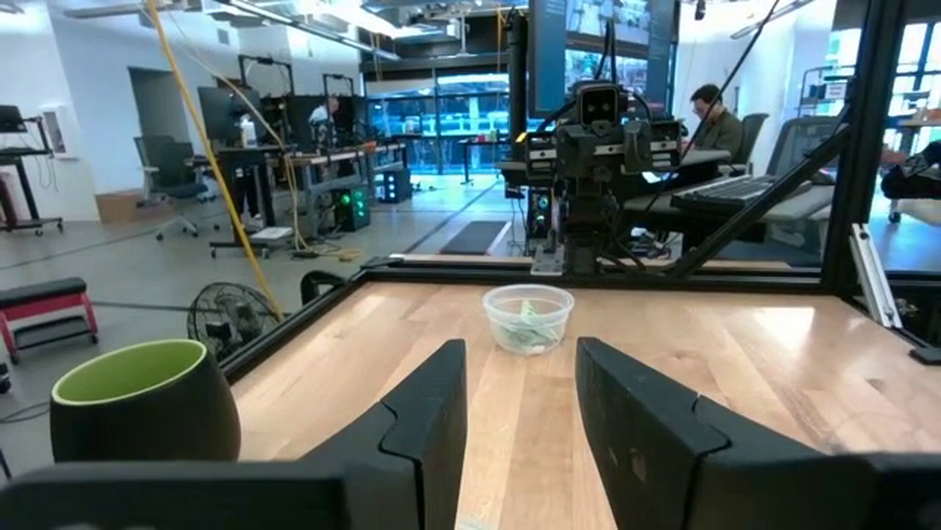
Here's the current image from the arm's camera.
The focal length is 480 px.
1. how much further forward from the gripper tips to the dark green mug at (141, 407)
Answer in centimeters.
13.9
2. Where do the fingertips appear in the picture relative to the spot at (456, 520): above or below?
above
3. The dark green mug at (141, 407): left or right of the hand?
left
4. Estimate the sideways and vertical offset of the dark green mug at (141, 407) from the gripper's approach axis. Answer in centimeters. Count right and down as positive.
-20.9, 11.7
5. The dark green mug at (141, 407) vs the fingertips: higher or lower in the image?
lower
